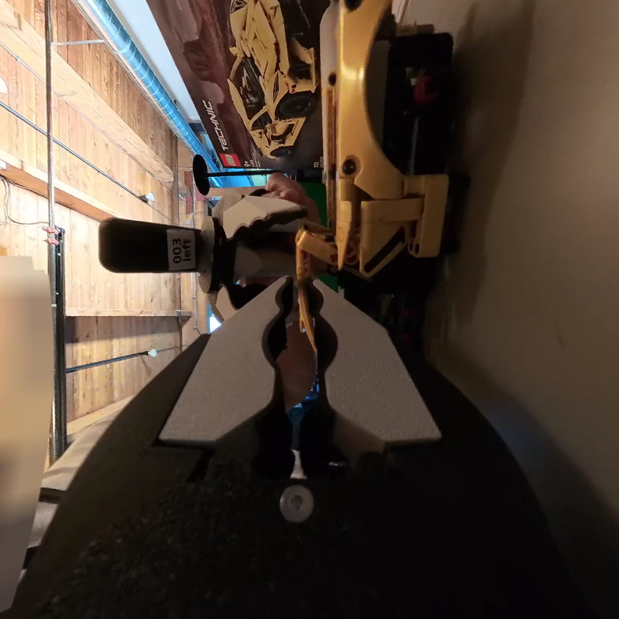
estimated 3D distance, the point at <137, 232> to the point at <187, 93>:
601cm
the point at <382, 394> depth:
7cm
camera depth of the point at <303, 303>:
15cm
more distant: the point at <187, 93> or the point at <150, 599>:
The point at <187, 93>
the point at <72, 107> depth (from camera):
322cm
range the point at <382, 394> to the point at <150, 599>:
6cm
